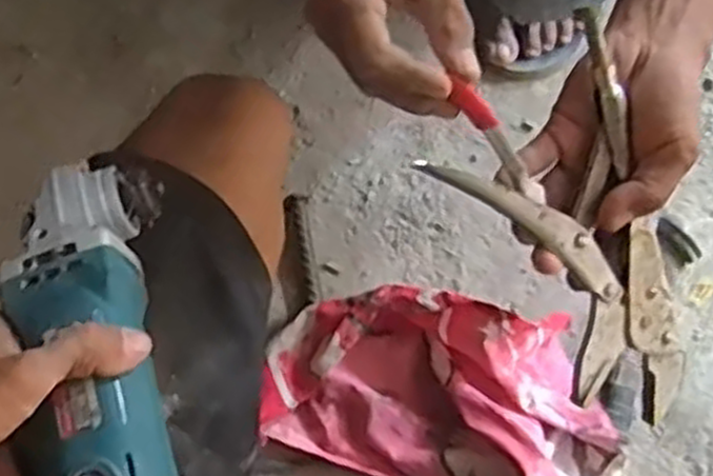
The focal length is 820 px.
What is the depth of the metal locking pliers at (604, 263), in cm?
45.4
